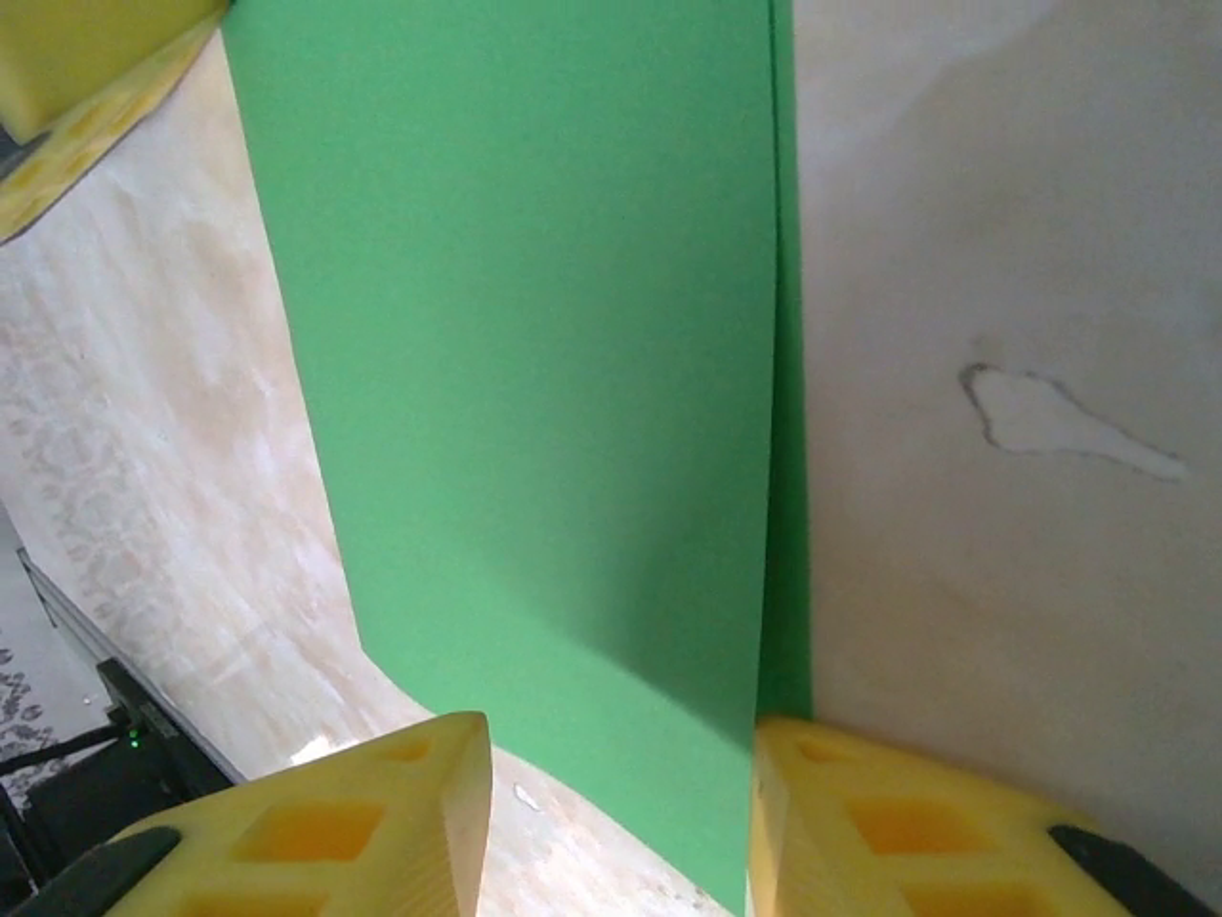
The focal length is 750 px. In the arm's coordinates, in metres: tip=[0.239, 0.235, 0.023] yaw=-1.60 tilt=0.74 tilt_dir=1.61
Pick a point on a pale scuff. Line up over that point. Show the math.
Pale scuff: at (1060, 421)
Going straight down, the gripper lands at: (680, 693)
Error right in the image ≈ 0.035 m
Error up in the image ≈ 0.051 m
Image right, in the arm's axes = (cos(yaw), sin(yaw)) = (cos(-1.60), sin(-1.60)) = (-0.029, -1.000)
Image up, in the arm's axes = (-sin(yaw), cos(yaw)) = (1.000, -0.029)
Move = error right * image right + error up * image up = 0.035 * (-0.029, -1.000) + 0.051 * (1.000, -0.029) = (0.050, -0.036) m
Goal = tip + move = (0.239, 0.235) + (0.050, -0.036) = (0.289, 0.199) m
Distance to move = sqrt(0.050^2 + (-0.036)^2) = 0.062 m
Lined up before moving (within 0.02 m)? 0.062 >= 0.02, so no
